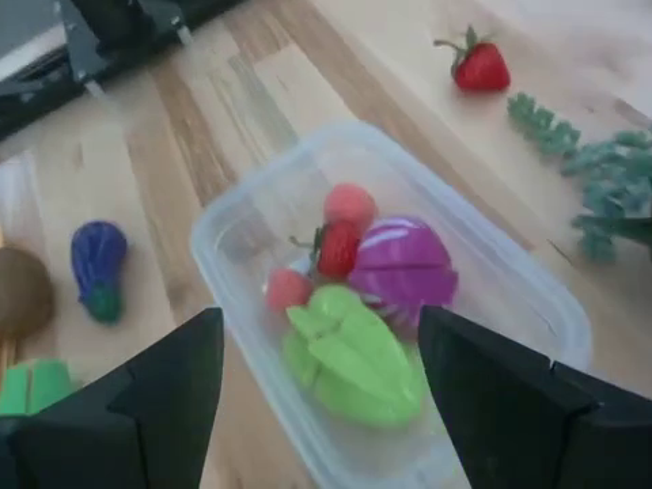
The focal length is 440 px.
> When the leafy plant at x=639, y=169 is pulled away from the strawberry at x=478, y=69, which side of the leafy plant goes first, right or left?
Right
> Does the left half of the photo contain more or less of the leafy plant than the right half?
Less
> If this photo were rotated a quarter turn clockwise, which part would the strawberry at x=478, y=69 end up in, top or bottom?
Bottom
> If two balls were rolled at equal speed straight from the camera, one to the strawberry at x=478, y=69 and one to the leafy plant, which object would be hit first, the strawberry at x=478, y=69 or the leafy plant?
The leafy plant
